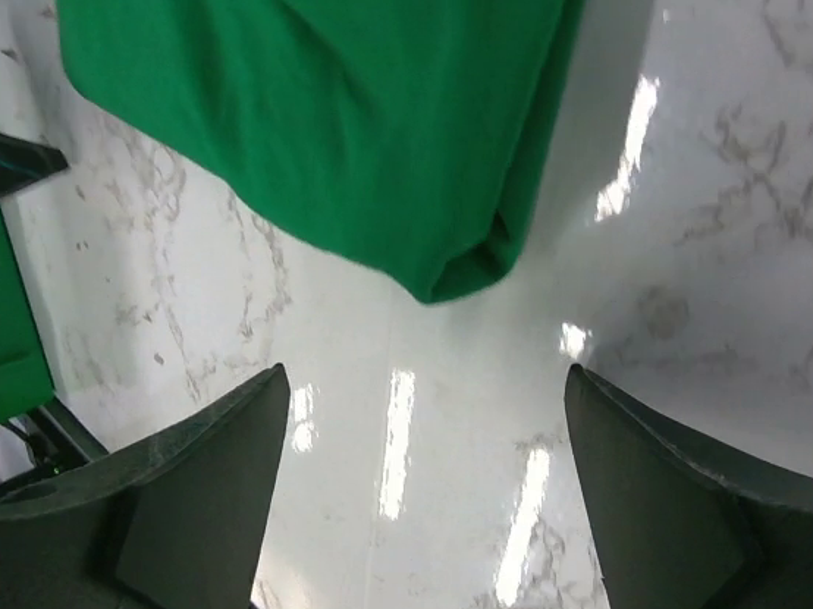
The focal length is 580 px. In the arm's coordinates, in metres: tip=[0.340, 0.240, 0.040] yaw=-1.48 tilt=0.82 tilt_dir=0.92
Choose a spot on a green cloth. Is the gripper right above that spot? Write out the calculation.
Green cloth: at (294, 100)
Spot straight below the gripper: (486, 347)
Gap right in the image ≈ -0.051 m
Gap up in the image ≈ 0.069 m
Image right, in the arm's axes = (cos(yaw), sin(yaw)) = (cos(-1.48), sin(-1.48)) = (0.091, -0.996)
Image up, in the arm's axes = (-sin(yaw), cos(yaw)) = (0.996, 0.091)
Move = gap right · image right + gap up · image up = -0.051 · (0.091, -0.996) + 0.069 · (0.996, 0.091) = (0.064, 0.057) m
New position = tip + move = (0.340, 0.240) + (0.064, 0.057) = (0.404, 0.297) m
Length of the move = √(0.064² + 0.057²) = 0.086 m
Lined up (within 0.02 m)? 0.086 ≥ 0.02, so no
